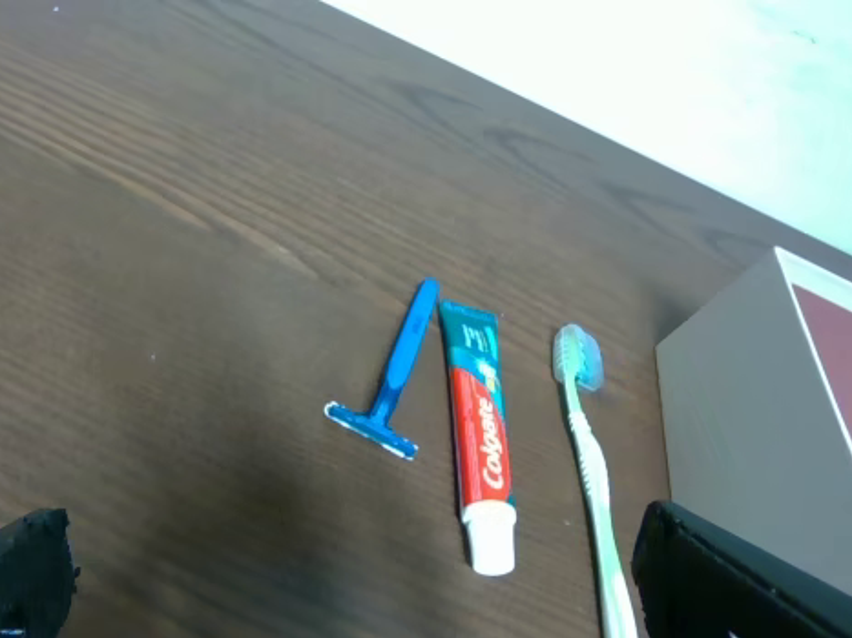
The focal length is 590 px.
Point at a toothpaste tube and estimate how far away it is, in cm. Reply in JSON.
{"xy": [469, 325], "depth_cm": 31.6}
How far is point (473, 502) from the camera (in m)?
0.25
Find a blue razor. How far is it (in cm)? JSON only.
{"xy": [367, 425], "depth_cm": 26.1}
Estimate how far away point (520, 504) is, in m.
0.27
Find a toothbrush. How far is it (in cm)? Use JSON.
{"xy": [579, 370], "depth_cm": 32.4}
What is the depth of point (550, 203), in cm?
45.2
